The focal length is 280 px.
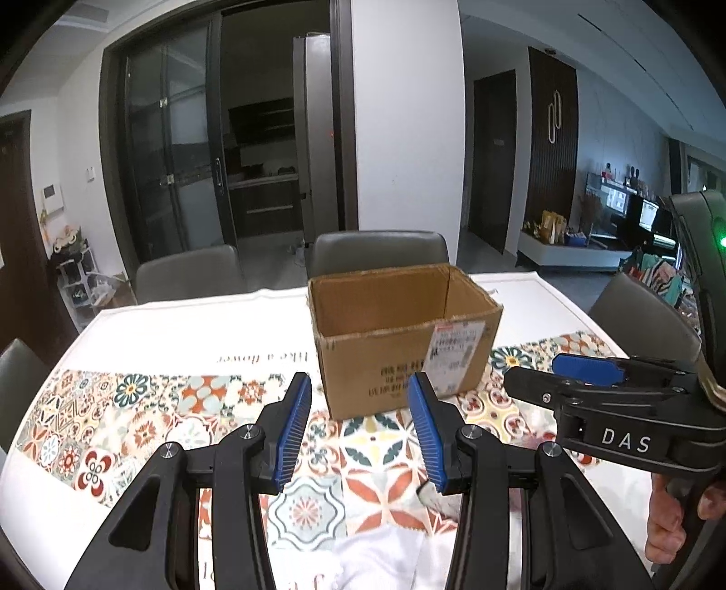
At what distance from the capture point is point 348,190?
1.332 meters

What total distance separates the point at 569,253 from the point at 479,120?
193.8cm

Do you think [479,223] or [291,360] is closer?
[291,360]

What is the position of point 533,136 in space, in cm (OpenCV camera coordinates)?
(157.2, -155.8, 179.9)

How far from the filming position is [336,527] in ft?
0.776

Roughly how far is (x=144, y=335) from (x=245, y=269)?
2.130 m

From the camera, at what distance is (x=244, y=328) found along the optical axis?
0.556 meters

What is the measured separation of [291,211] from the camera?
10.286 feet

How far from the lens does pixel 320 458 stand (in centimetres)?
31.6

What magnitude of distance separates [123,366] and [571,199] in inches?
135.55

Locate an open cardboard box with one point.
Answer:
(399, 350)

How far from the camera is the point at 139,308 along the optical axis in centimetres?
64.1

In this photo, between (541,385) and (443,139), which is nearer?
(541,385)

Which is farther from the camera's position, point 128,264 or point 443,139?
point 128,264

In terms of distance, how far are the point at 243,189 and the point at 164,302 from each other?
2.795 m

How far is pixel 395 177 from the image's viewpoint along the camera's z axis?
1.308 meters

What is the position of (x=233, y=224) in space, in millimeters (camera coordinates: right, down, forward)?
(-726, -481, 1433)

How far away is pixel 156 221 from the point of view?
1354 mm
